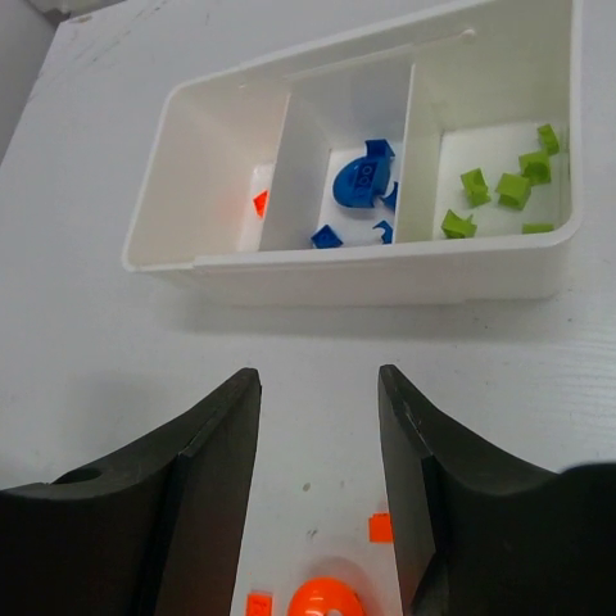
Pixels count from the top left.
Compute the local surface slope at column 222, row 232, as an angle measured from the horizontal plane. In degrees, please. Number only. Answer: 84
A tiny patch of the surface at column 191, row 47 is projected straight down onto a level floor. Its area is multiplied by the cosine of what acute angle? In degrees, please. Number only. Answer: 0
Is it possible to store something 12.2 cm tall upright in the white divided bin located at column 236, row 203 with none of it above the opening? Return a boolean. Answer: false
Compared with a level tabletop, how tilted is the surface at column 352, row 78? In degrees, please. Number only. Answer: 88
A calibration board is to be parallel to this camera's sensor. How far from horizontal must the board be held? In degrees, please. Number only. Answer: 35
